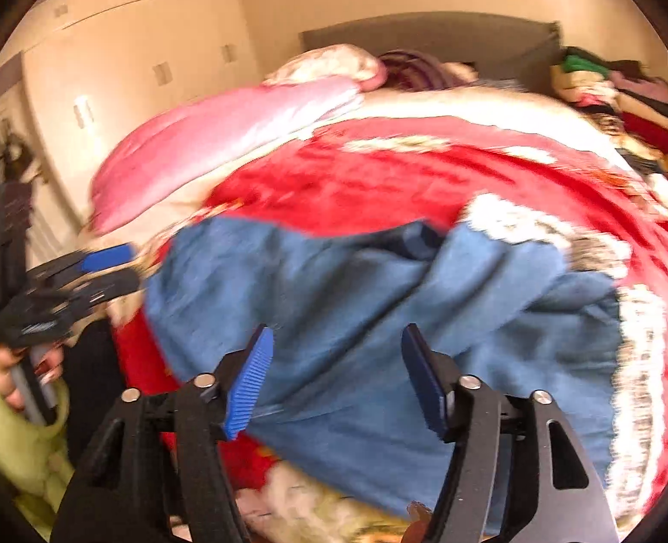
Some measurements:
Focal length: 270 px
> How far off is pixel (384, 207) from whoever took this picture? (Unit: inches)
11.9 inches.
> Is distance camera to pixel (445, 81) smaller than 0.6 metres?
No
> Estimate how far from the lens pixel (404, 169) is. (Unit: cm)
Maybe 36.0 centimetres.
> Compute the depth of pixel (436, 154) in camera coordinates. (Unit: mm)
Estimated at 383 millimetres.
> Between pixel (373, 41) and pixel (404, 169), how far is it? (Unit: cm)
Looks like 197.8 centimetres.
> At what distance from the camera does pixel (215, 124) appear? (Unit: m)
I'd say 0.635 metres.
